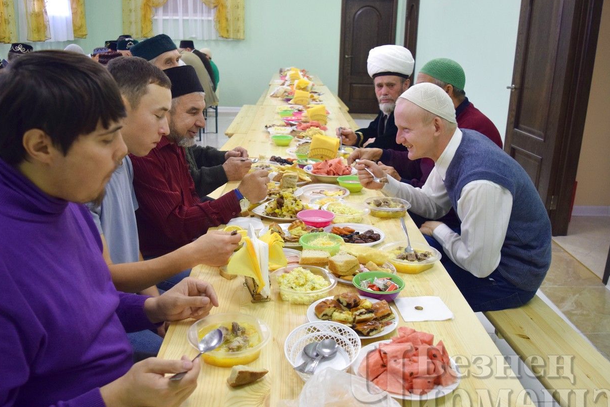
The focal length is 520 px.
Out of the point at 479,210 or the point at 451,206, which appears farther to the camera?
the point at 451,206

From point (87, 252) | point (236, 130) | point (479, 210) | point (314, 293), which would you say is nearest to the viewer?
point (87, 252)

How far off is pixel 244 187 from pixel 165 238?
16.5 inches

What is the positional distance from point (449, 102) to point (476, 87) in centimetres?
427

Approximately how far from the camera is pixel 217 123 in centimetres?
894

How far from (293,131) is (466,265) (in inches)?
95.2

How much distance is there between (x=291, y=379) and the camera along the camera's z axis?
1208 mm

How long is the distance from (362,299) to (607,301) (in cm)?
264

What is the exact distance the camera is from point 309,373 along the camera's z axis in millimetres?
1193

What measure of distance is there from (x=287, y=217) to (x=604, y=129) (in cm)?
394

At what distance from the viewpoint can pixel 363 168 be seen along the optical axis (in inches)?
103

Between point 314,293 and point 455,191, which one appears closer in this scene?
point 314,293

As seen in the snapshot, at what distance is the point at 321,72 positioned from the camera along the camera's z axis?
36.6 feet

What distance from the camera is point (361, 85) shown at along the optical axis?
11.1 metres

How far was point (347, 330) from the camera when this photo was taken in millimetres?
1349

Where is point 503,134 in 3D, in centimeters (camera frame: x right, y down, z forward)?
(205, -71, 542)

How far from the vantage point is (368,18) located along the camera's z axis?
10990 millimetres

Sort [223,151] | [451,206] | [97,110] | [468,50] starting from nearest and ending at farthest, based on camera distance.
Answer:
[97,110] → [451,206] → [223,151] → [468,50]

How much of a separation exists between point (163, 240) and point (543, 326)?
1620mm

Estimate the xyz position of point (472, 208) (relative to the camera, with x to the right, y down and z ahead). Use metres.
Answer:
(0.63, 0.02, 1.98)

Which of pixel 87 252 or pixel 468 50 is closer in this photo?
pixel 87 252

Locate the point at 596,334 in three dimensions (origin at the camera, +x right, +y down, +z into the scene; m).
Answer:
(1.69, 0.76, 3.04)

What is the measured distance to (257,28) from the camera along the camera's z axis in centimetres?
1078
